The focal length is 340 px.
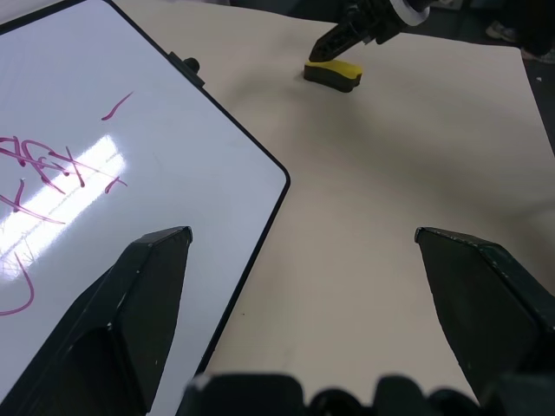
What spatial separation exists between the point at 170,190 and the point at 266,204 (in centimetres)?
7.1

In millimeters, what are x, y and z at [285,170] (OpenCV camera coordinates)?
(6, -31, 269)

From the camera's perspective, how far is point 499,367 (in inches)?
2.60

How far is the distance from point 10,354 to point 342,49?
0.39 m

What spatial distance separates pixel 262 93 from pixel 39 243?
308mm

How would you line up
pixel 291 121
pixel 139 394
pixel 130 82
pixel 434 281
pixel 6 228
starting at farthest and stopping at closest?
pixel 291 121 > pixel 130 82 > pixel 6 228 > pixel 434 281 > pixel 139 394

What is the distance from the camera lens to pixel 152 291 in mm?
71

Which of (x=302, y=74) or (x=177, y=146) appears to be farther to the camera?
(x=302, y=74)

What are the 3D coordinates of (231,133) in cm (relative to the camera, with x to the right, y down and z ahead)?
(-3.3, -5.4, 24.4)

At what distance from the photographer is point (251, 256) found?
216 millimetres

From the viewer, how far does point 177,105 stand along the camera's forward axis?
0.715 feet

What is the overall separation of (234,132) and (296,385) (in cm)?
21.1

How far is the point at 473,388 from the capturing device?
7.2cm

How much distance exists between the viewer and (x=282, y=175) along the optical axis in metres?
0.26

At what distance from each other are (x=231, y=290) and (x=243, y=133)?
11.8cm

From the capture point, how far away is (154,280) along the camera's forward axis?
7.3 centimetres

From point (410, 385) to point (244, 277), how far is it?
155 mm

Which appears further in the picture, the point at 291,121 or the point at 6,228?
the point at 291,121

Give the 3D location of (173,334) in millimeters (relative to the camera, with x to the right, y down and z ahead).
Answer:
(-26, 31, 86)

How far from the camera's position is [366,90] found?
0.40 metres

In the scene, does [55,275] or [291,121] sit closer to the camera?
[55,275]

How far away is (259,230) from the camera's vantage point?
0.23 metres

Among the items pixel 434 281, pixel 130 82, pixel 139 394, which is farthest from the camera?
pixel 130 82
